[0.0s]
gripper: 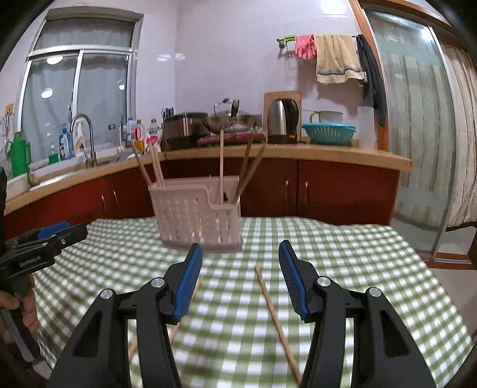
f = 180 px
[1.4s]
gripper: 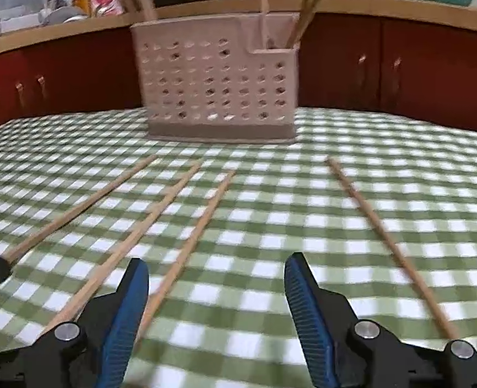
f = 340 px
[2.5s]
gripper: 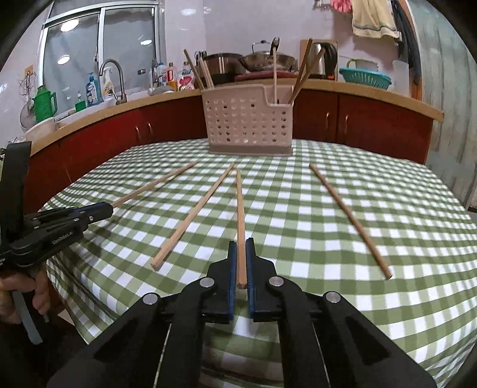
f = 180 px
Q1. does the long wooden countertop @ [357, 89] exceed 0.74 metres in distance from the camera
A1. Nope

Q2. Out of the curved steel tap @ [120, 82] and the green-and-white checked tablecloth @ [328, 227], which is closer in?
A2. The green-and-white checked tablecloth

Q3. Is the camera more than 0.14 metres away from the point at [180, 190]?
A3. Yep

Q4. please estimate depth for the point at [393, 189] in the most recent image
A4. Roughly 0.228 metres

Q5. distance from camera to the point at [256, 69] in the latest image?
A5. Roughly 0.817 metres

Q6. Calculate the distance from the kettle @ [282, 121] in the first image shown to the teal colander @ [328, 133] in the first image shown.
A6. Roughly 0.230 metres

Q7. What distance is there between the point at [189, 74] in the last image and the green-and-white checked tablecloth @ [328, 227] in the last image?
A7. Roughly 1.339 metres

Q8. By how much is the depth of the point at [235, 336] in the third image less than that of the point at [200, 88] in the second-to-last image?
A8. 0.264 metres

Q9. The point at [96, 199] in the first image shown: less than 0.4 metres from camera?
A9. Nope

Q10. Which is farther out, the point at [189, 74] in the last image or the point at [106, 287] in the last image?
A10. The point at [189, 74] in the last image

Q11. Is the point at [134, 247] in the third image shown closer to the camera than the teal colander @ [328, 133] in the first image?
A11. Yep

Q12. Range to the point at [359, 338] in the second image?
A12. Roughly 0.077 metres

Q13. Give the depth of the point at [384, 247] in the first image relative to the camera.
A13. Roughly 0.314 metres

